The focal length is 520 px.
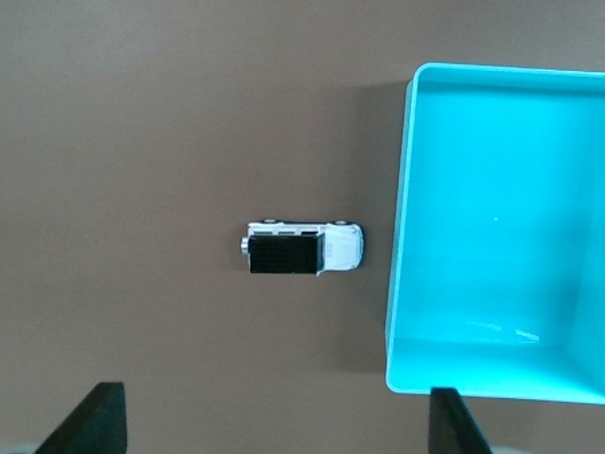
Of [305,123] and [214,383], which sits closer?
[305,123]

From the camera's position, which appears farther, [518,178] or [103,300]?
[103,300]

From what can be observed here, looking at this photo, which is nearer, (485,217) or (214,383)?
(485,217)

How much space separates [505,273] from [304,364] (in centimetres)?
26.0

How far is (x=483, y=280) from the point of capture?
0.597m

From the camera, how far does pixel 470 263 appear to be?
593 millimetres

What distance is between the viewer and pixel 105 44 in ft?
1.804

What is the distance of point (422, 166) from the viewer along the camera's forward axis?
1.858 ft

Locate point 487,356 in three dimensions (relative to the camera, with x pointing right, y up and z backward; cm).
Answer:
(21.2, -14.9, -59.2)

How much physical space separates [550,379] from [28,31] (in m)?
0.672

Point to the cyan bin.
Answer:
(402, 232)

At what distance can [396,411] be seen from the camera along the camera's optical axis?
0.642 m

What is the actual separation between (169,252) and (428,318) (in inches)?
12.33

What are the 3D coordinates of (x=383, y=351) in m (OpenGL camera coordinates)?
(0.097, -0.149, -0.623)

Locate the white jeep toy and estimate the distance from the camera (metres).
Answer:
(303,248), 0.545 metres

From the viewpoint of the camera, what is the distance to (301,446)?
2.160ft

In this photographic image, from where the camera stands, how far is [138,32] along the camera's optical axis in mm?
545

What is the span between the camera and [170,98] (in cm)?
56.1

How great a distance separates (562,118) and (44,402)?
69.9 centimetres
